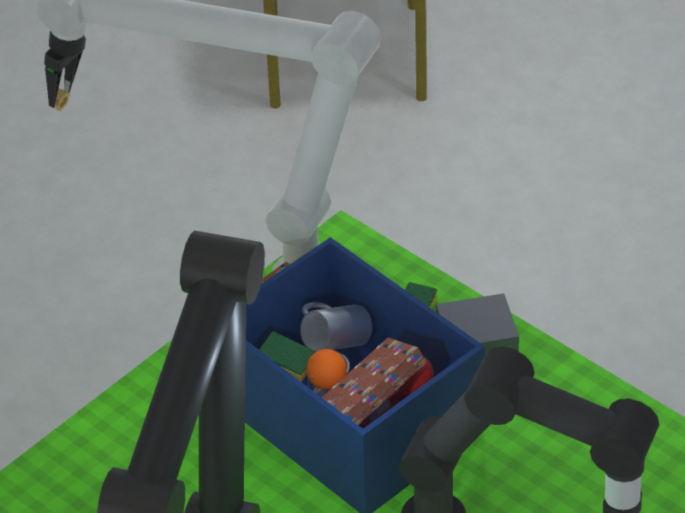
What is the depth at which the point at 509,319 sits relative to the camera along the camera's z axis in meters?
4.753

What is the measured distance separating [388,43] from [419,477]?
101.24 inches

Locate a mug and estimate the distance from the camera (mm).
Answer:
(335, 327), 4579 mm

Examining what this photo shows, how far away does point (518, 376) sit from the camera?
4.104m

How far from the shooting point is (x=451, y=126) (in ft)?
21.127

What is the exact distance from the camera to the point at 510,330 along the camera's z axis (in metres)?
4.732

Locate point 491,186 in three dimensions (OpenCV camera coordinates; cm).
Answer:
(37.3, -17.4, 627.2)

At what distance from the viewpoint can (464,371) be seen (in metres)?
4.459

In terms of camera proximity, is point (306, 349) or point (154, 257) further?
point (154, 257)

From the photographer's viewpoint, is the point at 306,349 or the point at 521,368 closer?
the point at 521,368

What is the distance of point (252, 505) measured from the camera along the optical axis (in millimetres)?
4274

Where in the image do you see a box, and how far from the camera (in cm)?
[375,379], 442.4 cm

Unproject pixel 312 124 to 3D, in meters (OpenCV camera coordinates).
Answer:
(-0.053, -0.239, 4.543)

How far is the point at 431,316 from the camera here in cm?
453.0

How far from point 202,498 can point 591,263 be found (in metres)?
2.045

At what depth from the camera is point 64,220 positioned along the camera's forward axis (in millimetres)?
6232

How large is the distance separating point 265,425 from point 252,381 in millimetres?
100

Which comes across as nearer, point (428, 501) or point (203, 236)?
point (203, 236)

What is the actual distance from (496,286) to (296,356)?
5.019ft
